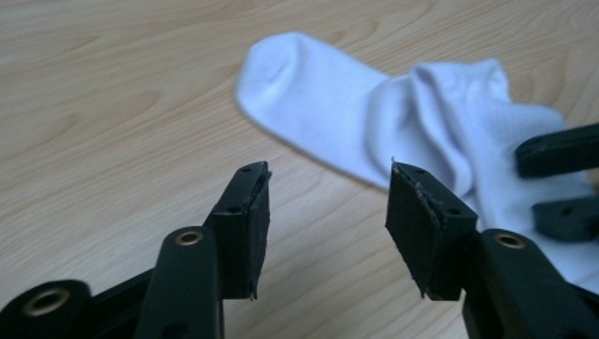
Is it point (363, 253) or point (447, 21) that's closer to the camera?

point (363, 253)

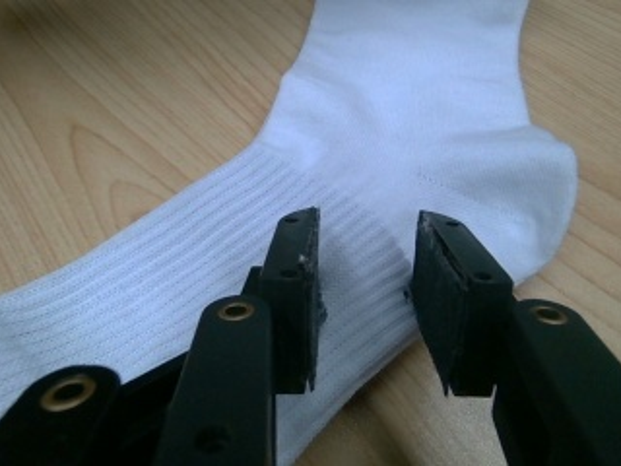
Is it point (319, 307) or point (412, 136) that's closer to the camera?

point (319, 307)

